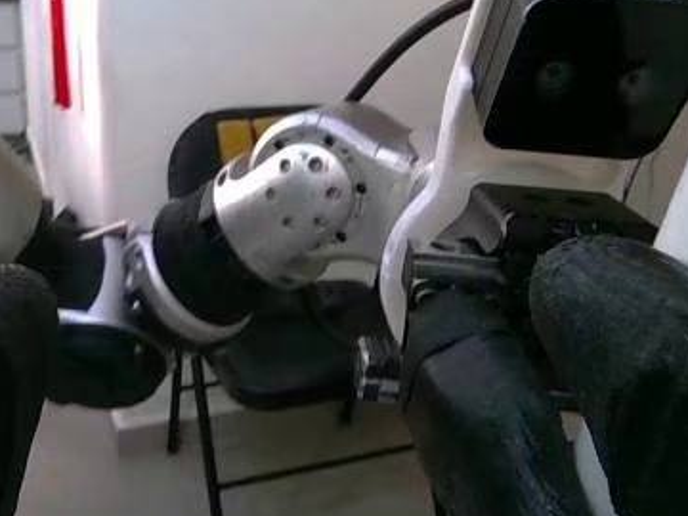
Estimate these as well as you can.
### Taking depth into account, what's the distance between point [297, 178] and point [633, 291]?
209 millimetres

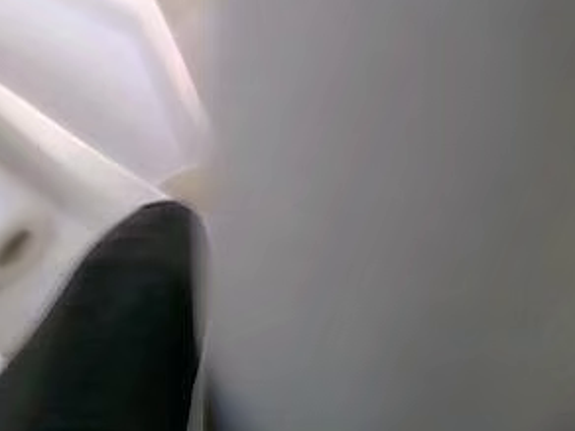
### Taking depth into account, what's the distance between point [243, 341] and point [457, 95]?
26 millimetres

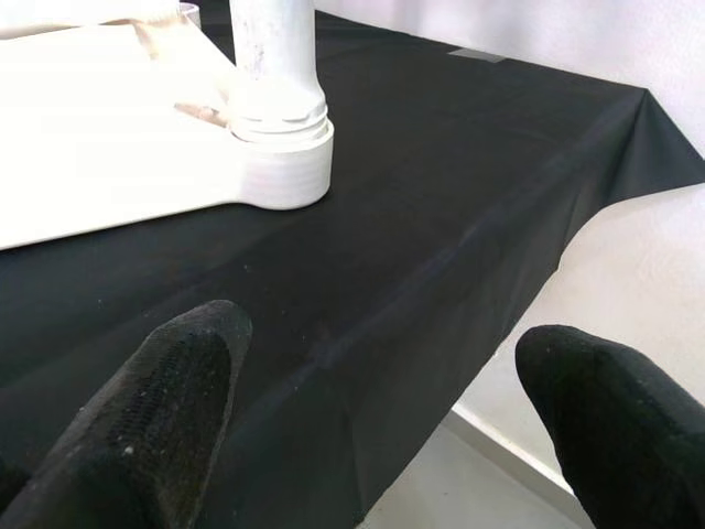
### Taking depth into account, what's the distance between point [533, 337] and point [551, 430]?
19 millimetres

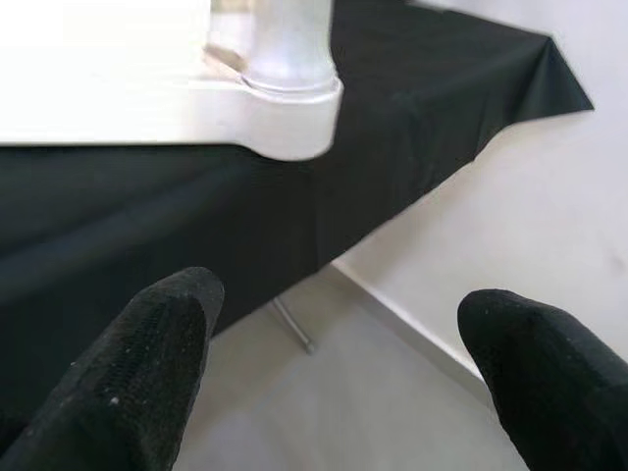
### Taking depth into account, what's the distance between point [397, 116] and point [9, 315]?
302 millimetres

